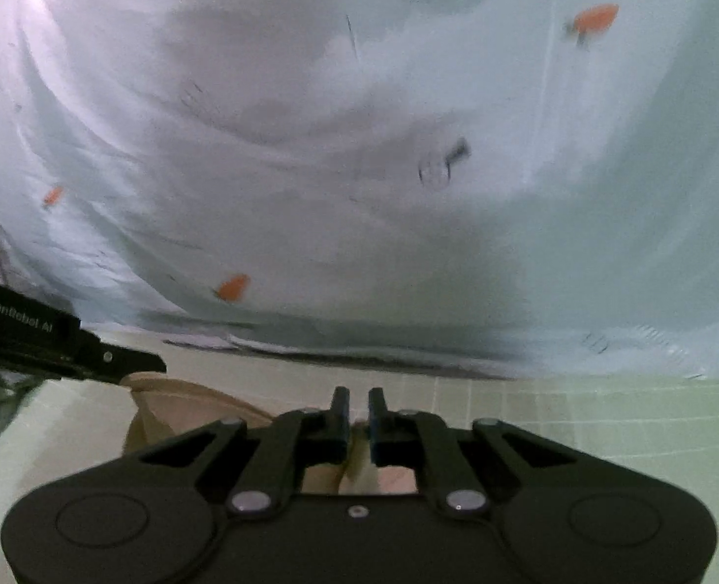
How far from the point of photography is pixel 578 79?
23.5 cm

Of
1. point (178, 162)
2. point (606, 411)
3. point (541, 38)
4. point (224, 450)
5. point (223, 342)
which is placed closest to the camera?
point (224, 450)

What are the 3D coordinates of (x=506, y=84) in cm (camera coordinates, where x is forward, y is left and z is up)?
(26.2, -12.6, 18.0)

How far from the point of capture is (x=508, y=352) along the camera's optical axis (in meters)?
0.397

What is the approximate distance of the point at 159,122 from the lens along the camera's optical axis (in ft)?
1.197

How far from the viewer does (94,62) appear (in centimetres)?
34.8

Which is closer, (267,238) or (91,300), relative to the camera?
(267,238)

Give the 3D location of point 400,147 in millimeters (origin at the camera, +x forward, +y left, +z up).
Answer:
(311, -37, 130)

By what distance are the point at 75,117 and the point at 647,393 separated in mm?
852

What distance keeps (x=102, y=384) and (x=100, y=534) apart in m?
0.529

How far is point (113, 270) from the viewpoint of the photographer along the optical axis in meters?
0.512

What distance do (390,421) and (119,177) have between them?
49.0 cm

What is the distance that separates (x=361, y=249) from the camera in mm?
358

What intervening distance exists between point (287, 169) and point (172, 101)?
0.604 ft

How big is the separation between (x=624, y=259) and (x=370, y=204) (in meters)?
0.266

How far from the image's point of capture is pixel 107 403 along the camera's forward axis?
0.394 meters

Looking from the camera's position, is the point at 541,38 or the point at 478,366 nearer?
the point at 541,38

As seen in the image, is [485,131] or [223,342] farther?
[223,342]

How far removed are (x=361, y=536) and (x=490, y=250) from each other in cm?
31.6

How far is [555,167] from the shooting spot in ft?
0.896

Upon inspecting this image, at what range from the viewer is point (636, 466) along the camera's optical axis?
0.237 m

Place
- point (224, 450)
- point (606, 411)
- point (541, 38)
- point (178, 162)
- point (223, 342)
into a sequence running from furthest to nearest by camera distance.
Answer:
point (223, 342), point (178, 162), point (606, 411), point (541, 38), point (224, 450)

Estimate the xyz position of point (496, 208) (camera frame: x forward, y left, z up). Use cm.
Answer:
(30.5, -12.2, 7.5)
